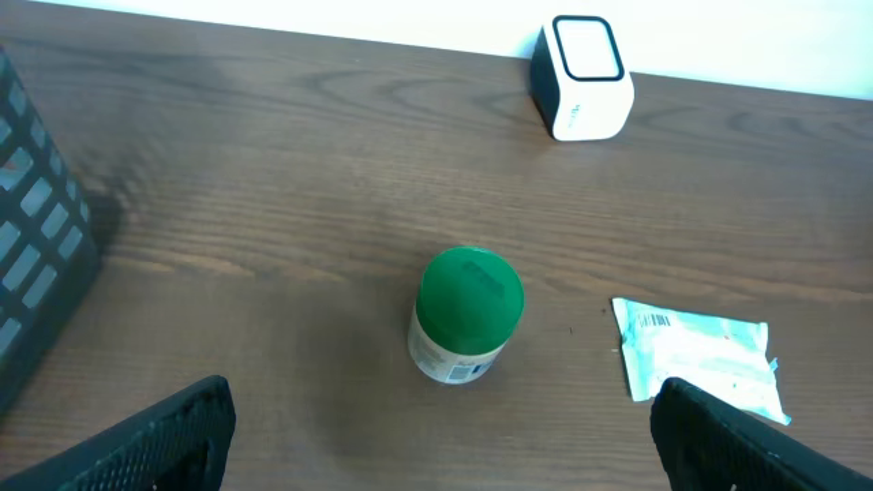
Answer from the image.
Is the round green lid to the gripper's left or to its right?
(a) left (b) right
b
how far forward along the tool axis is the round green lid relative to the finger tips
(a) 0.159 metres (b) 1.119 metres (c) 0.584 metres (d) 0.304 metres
a
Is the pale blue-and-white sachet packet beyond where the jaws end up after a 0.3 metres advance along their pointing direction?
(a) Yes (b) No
b
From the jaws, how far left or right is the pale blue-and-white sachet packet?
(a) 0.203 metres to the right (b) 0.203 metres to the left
a
